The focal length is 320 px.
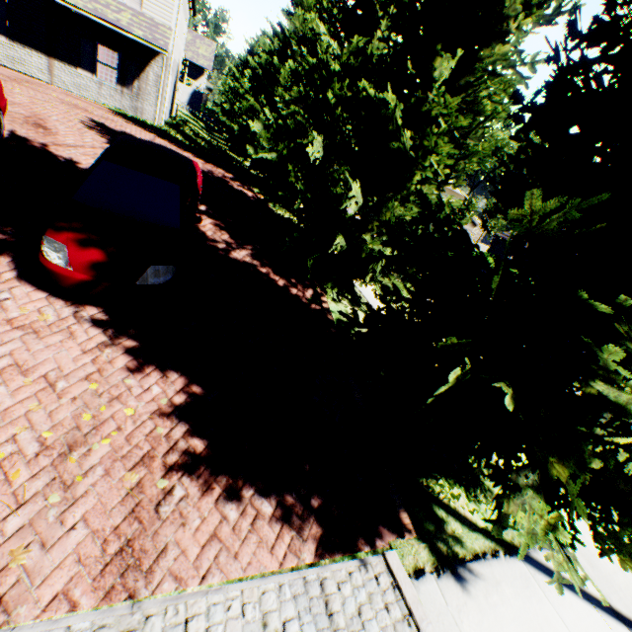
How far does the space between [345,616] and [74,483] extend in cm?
313

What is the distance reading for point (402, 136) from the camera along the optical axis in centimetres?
715

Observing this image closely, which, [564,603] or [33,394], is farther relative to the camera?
[564,603]

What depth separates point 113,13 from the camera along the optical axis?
14.3 meters

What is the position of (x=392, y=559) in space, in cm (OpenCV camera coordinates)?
(95, 303, 393)

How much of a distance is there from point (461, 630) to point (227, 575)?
8.88 feet

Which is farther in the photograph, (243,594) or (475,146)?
(475,146)

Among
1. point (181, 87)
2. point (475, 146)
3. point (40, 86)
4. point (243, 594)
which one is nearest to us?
point (243, 594)

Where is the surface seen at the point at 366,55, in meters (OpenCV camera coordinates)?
(1.17, -6.00, 7.28)

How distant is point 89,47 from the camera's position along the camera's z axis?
15219mm

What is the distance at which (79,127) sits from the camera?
9484mm

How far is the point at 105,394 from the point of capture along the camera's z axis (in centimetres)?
402

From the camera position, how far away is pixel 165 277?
5.08 m

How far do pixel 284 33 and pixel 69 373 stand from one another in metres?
23.2

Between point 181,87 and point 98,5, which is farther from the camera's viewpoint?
point 181,87

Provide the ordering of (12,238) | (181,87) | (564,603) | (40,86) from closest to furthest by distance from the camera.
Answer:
(564,603), (12,238), (40,86), (181,87)

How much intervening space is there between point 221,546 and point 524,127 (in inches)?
242

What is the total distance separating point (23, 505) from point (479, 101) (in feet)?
32.3

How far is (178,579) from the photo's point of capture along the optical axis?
3.05 m

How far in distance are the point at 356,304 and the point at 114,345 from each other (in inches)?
233

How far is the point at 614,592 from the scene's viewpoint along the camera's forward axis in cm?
479

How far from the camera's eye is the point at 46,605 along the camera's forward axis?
8.51 ft

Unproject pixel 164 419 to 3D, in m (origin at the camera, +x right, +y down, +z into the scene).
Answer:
(-1.97, 1.34, 4.11)
